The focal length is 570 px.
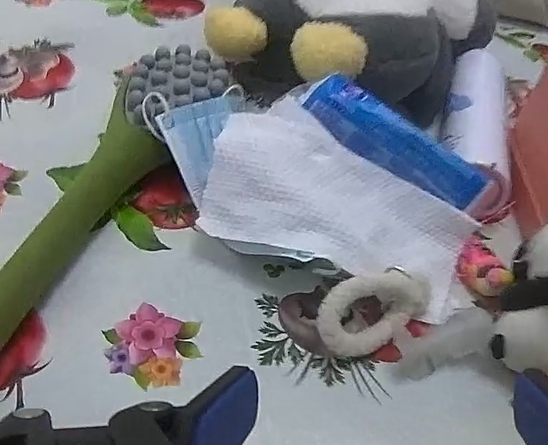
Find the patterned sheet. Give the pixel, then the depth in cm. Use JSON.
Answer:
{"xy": [7, 126], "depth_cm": 43.0}

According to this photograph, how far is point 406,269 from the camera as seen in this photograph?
375 mm

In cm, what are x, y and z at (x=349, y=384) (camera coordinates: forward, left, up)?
(33.5, -4.4, -9.8)

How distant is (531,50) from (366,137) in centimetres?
43.7

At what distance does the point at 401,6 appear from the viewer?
45.5 centimetres

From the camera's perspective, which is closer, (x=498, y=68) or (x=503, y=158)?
(x=503, y=158)

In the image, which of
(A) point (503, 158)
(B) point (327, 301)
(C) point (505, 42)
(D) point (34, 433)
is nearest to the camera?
(D) point (34, 433)

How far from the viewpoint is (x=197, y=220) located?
367mm

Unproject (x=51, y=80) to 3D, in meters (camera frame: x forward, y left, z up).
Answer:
(0.474, 0.202, 0.125)

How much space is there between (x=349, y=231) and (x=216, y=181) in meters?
0.091

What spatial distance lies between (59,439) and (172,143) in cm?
31.9

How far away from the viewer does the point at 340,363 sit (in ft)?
1.132

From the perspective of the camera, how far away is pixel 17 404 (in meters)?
0.290

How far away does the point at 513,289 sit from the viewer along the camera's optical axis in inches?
13.27

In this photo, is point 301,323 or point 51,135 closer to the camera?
point 301,323

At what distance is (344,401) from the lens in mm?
326

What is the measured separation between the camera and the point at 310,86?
1.322 ft

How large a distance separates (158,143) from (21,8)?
26.4cm
